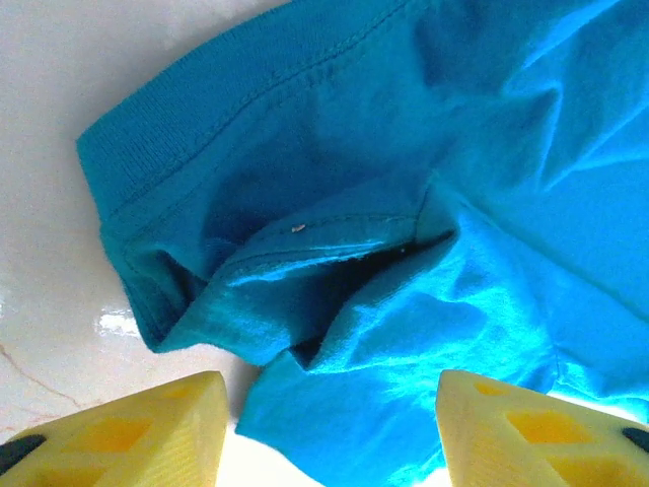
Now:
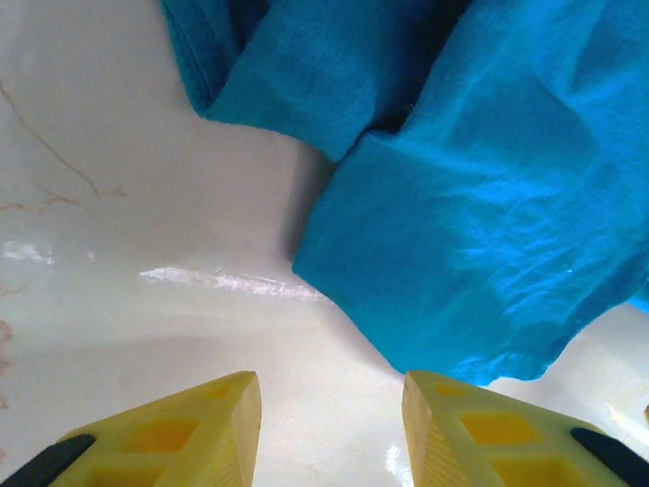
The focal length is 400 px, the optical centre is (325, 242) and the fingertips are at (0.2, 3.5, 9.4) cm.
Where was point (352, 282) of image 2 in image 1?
[288, 436]
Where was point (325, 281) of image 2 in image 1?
[264, 440]
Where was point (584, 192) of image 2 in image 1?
[484, 341]
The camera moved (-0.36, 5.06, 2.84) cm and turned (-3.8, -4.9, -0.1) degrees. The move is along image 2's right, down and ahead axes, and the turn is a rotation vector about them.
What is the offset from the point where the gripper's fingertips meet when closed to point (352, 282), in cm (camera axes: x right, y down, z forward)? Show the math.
Match in image 1: (288, 436)
Lens distortion: small
With the camera's turn undone = (288, 436) rotated by (3.8, 4.9, 0.1) degrees = (323, 403)
Shift in y = 403 − 282 = 121 px
Pixels from centre = 403 − 242 = 161 px
Depth = (focal length × move down − pixels from centre × move ahead) / shift = (400 × 5.06 − 161 × 2.84) / 121 = (2024 − 457.24) / 121 = 1566.76 / 121 = 12.9 cm
Right of the camera = (x − centre x) × depth / focal length = (352 − 325) × 12.9 / 400 = 0.9 cm
Down from the camera = (y − centre y) × depth / focal length = (282 − 242) × 12.9 / 400 = 1.3 cm
From the fingertips = (right, down, depth) − fingertips = (0.9, 1.3, 12.9) − (0.2, 3.5, 9.4) = (0.7, -2.2, 3.5) cm
If I closed now, would that point be between the fingertips? no
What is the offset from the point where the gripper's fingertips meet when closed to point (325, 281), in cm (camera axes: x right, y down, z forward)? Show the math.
Match in image 1: (264, 440)
Lens distortion: small
With the camera's turn undone = (264, 440) rotated by (3.8, 4.9, 0.1) degrees = (300, 406)
Shift in y = 406 − 281 = 125 px
Pixels from centre = 406 − 242 = 164 px
Depth = (focal length × move down − pixels from centre × move ahead) / shift = (400 × 5.06 − 164 × 2.84) / 125 = (2024 − 465.76) / 125 = 1558.24 / 125 = 12.5 cm
Right of the camera = (x − centre x) × depth / focal length = (325 − 325) × 12.5 / 400 = 0.0 cm
Down from the camera = (y − centre y) × depth / focal length = (281 − 242) × 12.5 / 400 = 1.2 cm
From the fingertips = (right, down, depth) − fingertips = (0.0, 1.2, 12.5) − (0.2, 3.5, 9.4) = (-0.2, -2.3, 3.1) cm
If I closed now, would that point be between the fingertips? no
